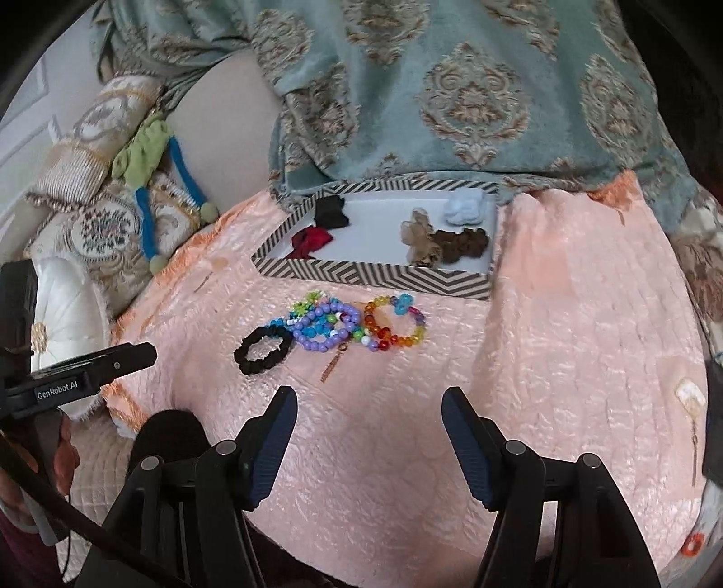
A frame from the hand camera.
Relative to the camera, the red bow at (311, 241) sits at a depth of 405 mm.
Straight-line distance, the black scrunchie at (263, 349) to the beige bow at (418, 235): 225 mm.
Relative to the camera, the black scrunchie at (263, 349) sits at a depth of 298 mm.
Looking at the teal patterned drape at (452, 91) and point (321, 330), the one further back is the teal patterned drape at (452, 91).
